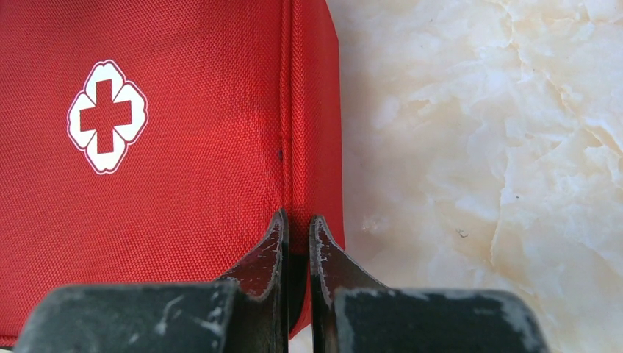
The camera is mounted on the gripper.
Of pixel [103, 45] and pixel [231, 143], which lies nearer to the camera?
pixel [231, 143]

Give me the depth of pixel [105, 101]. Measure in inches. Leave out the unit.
7.2

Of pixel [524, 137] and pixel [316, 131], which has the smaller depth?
pixel [316, 131]

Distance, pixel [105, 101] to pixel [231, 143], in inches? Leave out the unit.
3.5

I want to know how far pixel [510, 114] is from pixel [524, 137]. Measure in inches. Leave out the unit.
0.7

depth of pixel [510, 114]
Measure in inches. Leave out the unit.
8.1

